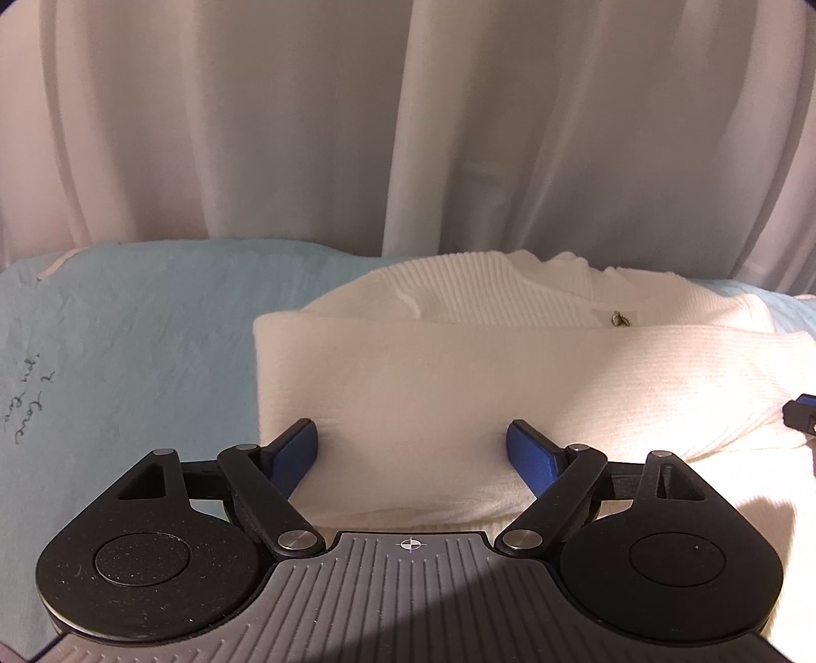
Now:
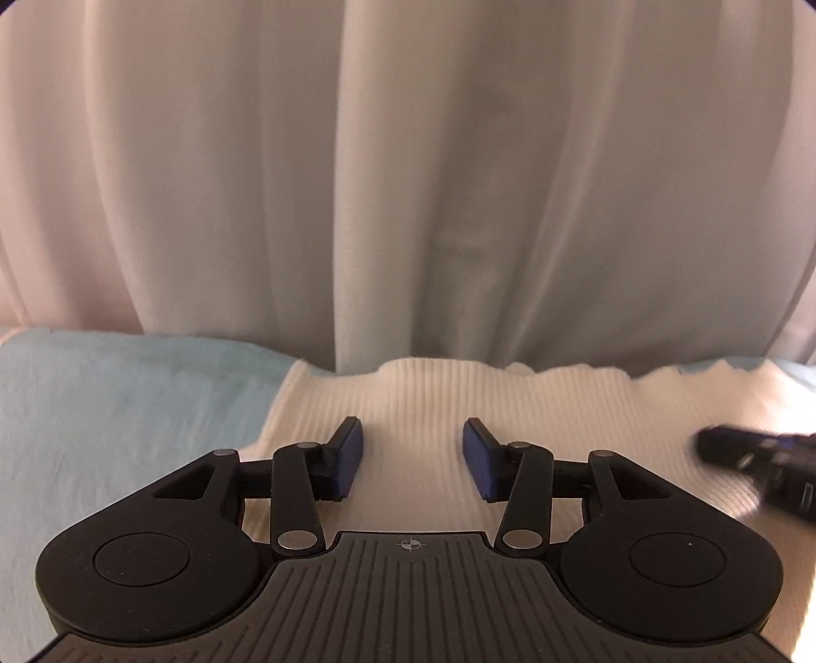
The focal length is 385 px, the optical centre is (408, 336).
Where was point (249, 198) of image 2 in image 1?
[323, 130]
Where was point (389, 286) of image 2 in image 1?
[427, 197]
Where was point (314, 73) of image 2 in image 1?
[381, 44]
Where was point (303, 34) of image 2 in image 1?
[374, 15]
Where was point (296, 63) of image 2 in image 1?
[368, 35]
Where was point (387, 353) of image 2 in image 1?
[423, 250]
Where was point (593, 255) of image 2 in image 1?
[576, 186]
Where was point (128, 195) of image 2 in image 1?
[218, 123]
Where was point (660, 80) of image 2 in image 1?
[629, 62]
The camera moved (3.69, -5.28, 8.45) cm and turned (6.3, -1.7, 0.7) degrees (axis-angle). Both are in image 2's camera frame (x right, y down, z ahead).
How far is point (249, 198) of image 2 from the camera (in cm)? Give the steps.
Match in image 1: (323, 130)
Lens distortion: too large to triangulate
Estimated depth ≈ 22.1 cm
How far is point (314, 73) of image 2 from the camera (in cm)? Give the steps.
Match in image 1: (381, 44)
Lens distortion: too large to triangulate
Estimated depth ≈ 17.5 cm
